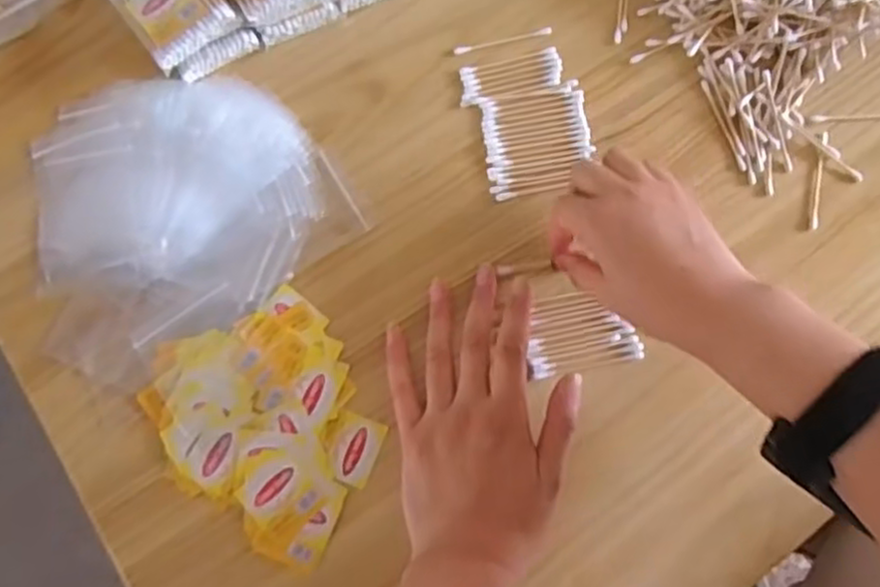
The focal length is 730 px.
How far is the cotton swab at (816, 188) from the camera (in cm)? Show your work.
Opposite edges: (818, 155), (811, 231)
Actual size ≈ 5.3 cm
Apparent size = √((818 − 811)² + (231 − 155)²) = 76 px
Distance = focal length × actual size ÷ apparent size = 730 × 5.3 ÷ 76 = 50.9 cm
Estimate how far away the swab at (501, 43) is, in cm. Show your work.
Opposite edges: (451, 52), (552, 30)
Actual size ≈ 7.5 cm
Apparent size = √((552 − 451)² + (52 − 30)²) = 103 px
Distance = focal length × actual size ÷ apparent size = 730 × 7.5 ÷ 103 = 53.2 cm
